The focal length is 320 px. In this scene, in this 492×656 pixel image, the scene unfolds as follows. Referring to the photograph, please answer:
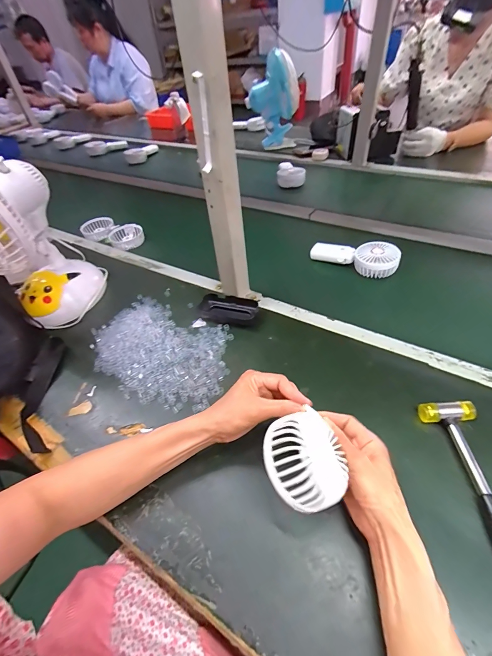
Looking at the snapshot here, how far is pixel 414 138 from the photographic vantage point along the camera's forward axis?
1048mm

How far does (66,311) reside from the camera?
622mm

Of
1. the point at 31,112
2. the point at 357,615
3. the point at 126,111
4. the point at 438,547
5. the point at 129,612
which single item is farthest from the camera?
the point at 31,112

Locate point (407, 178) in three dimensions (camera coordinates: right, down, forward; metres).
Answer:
(0.529, -0.488, 1.032)

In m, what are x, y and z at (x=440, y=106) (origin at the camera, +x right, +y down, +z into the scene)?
(0.688, -0.782, 1.115)

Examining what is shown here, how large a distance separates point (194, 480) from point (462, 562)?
29.8cm

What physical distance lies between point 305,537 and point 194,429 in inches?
6.72

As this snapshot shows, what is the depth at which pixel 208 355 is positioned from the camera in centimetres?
52.1

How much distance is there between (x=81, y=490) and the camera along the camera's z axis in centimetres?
35.0

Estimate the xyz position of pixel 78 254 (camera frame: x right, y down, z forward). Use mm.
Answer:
(-364, -160, 685)

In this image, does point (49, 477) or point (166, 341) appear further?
point (166, 341)

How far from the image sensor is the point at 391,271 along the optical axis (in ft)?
2.110

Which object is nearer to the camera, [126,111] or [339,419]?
[339,419]

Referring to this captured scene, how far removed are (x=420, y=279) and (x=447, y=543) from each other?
2.073 feet

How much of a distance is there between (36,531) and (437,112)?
1555mm

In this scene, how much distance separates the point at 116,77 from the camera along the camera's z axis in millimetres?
1701

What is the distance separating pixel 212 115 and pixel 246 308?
293 millimetres

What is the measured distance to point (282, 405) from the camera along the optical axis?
36.1cm

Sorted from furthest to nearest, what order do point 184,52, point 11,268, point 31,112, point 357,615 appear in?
point 31,112, point 11,268, point 184,52, point 357,615

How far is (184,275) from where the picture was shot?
69.8 cm

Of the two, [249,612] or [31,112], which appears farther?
[31,112]

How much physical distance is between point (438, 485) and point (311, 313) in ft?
1.040

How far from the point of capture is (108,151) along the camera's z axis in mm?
1373
